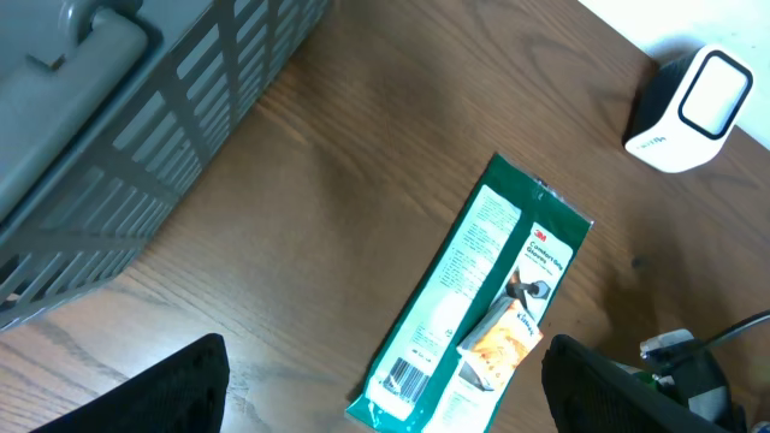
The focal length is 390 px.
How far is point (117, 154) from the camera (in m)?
0.14
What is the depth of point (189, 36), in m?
0.14
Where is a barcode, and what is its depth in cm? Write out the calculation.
Position in the image: (404, 383)
Edges: (390, 371), (422, 392)
Span in the image = √((422 - 390)² + (392 - 371)²) = 38 px
Real span ≈ 3.7 cm
Depth = focal length × real span / span in the image = 390 × 3.7 / 38 = 38.0 cm
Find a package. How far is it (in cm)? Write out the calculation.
Position in the image: (503, 257)
Edges: (420, 283), (531, 345)
Span in the image = √((531 - 420)² + (345 - 283)²) = 127 px
Real span ≈ 12.1 cm
Depth = focal length × real span / span in the image = 390 × 12.1 / 127 = 37.2 cm
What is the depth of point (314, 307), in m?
0.36
